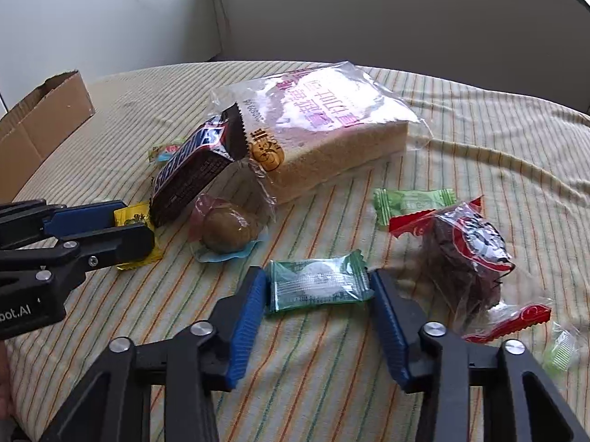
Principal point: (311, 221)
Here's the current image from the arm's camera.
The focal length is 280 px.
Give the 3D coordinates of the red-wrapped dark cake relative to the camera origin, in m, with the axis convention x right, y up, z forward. 0.057, -0.020, 0.092
